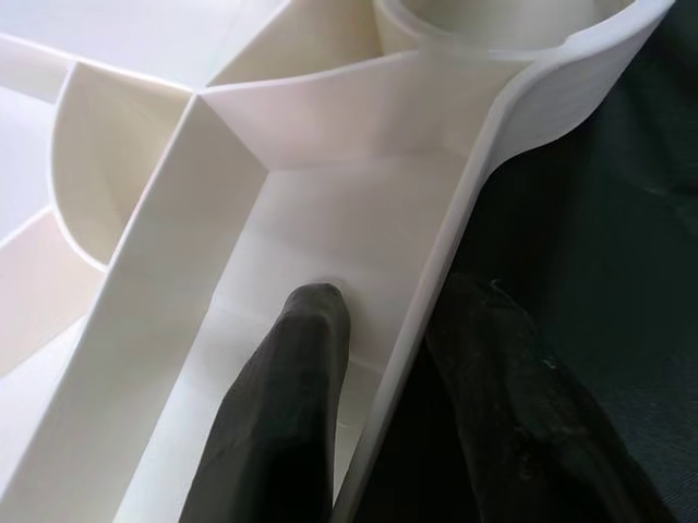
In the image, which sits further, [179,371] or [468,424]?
[179,371]

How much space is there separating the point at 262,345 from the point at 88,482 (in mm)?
63

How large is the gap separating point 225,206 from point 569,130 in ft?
0.285

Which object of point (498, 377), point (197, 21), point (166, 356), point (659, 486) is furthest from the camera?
point (197, 21)

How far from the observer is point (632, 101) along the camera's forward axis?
0.348 feet

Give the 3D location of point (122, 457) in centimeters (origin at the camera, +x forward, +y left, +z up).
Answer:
(10.8, 5.5, -4.8)

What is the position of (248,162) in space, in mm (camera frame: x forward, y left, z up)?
(119, 27, 27)

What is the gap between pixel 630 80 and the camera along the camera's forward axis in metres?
0.107

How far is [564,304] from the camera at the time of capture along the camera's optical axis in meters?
0.097

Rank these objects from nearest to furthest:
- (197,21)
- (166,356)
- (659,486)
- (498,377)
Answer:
(498,377), (659,486), (166,356), (197,21)

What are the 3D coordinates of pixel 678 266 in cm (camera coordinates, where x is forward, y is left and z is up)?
(9.5, -7.1, -0.1)

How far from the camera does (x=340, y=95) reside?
0.287 ft

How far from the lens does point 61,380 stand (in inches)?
3.37

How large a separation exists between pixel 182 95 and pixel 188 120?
11mm

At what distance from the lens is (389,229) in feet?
0.372

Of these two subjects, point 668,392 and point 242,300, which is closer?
point 668,392

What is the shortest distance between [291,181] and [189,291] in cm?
4.0

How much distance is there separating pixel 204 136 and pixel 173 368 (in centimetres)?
6.0

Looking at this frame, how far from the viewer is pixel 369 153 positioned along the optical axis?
112 mm

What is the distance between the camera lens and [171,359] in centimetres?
11.4

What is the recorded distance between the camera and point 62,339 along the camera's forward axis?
128 millimetres

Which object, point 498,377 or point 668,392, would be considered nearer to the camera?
point 498,377

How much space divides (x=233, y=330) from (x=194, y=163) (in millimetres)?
43
